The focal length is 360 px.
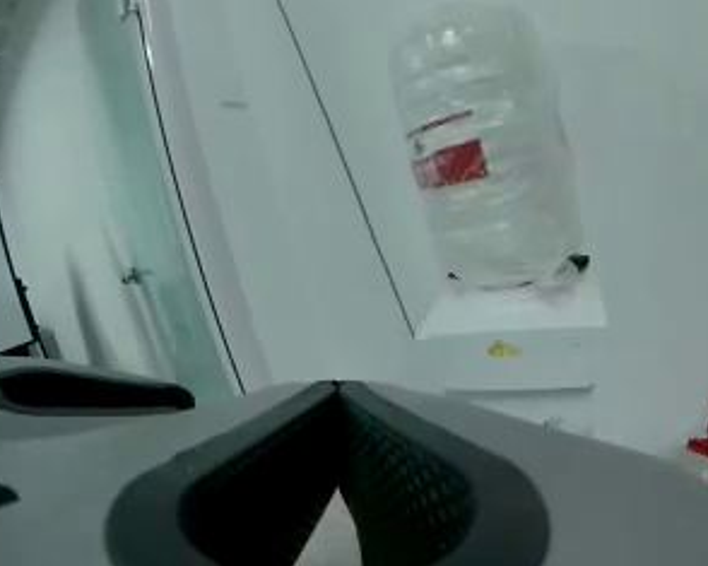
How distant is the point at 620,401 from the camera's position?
77.6 centimetres

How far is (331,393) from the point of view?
0.357 feet

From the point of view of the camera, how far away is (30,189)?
79.86 inches

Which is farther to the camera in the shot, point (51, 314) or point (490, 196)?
point (51, 314)

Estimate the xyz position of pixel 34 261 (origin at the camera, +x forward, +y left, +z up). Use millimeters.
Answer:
(2378, 2536, 36)

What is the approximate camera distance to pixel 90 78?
1.164 meters

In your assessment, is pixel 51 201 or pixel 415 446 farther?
pixel 51 201

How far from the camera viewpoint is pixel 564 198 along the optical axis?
1.670ft

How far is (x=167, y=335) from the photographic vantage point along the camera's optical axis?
1.419 meters

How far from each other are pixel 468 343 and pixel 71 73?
6.534 feet

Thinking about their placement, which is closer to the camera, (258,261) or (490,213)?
(490,213)

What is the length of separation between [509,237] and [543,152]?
0.448 ft

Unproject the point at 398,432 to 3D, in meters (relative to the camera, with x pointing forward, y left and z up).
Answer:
(0.083, -0.010, -0.034)

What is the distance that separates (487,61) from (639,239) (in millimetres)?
503

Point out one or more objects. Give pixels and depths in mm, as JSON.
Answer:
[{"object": "dispenser", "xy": [506, 343], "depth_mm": 551}]

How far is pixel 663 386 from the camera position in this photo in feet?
2.349

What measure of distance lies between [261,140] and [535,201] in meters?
0.743

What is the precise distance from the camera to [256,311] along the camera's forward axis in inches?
36.83
